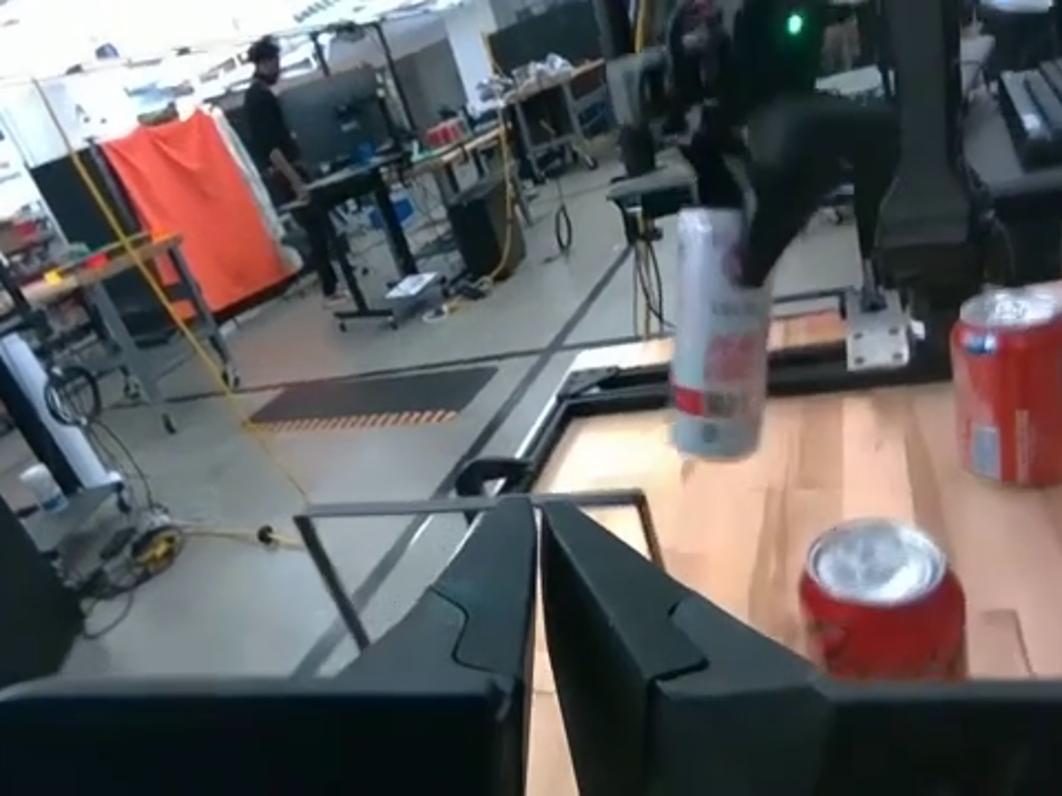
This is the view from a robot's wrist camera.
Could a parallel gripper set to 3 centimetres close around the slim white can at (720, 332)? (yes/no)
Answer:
No
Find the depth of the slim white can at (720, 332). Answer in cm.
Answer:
42.9
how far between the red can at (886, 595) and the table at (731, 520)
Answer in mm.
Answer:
266
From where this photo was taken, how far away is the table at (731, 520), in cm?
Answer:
55.6
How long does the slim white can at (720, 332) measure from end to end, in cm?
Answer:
15.2
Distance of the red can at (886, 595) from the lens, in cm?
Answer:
29.2
